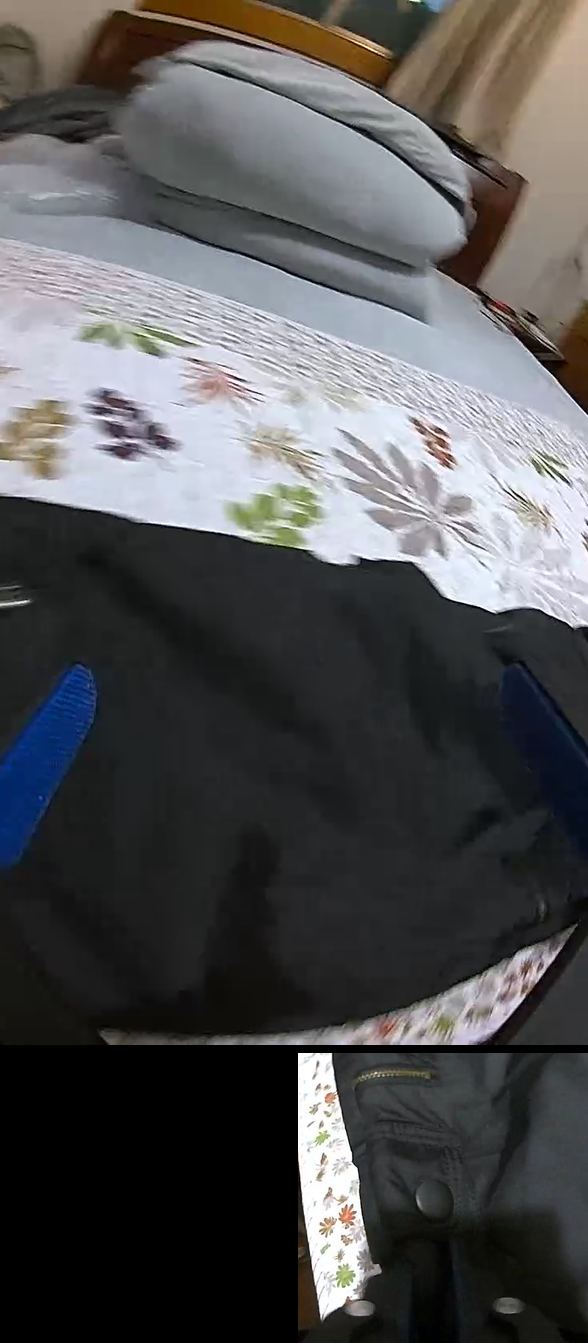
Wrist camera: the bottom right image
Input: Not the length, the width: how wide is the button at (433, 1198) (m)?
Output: 0.016 m
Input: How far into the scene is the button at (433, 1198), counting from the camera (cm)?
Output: 13.3 cm
